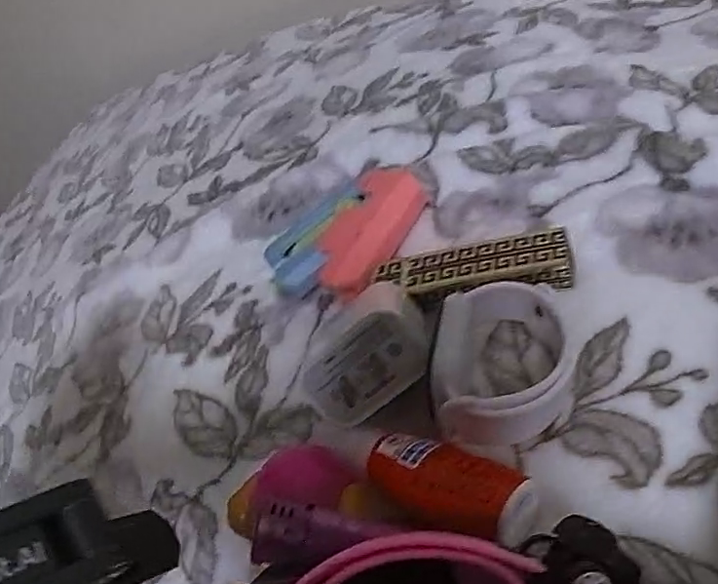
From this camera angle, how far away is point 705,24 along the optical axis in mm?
306

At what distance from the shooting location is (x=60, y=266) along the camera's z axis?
465 mm

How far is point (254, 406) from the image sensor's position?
0.248 m

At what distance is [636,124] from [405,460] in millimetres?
196

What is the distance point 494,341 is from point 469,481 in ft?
0.218

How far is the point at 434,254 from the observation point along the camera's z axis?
9.32 inches

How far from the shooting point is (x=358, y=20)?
0.512 metres

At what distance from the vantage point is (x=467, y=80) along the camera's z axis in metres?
0.350

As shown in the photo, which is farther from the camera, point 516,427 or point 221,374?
point 221,374

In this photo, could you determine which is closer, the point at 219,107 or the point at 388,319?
the point at 388,319

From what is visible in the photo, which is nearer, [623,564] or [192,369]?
[623,564]

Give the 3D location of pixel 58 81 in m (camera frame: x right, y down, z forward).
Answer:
(-0.478, -0.366, 0.841)

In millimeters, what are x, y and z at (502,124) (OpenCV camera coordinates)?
(70, -90, 298)

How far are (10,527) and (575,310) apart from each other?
0.189 m

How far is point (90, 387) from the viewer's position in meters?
0.323

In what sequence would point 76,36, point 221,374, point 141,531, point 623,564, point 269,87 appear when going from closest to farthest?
point 623,564
point 141,531
point 221,374
point 269,87
point 76,36

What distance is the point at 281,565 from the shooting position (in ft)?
0.477

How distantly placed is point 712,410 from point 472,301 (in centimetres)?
8.7

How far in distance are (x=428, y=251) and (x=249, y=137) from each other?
0.736 feet

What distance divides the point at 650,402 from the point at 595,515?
0.042m

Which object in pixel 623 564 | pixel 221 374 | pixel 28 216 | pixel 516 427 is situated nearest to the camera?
pixel 623 564

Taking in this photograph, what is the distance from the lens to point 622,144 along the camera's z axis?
253 mm

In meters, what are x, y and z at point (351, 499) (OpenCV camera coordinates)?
(-0.003, 0.061, 0.171)
